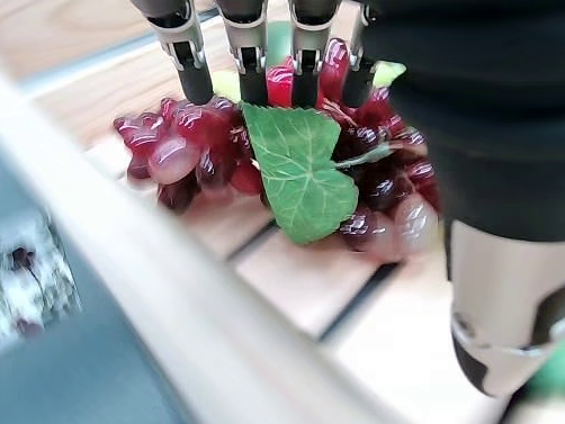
Can you tell how far point [66, 51] is from the camera?
~26.2 centimeters.
Does point [78, 97] lie beyond 60 centimeters of the camera?
No.
How far is it from point [475, 354] over to point [233, 107]?
~14.8 centimeters.
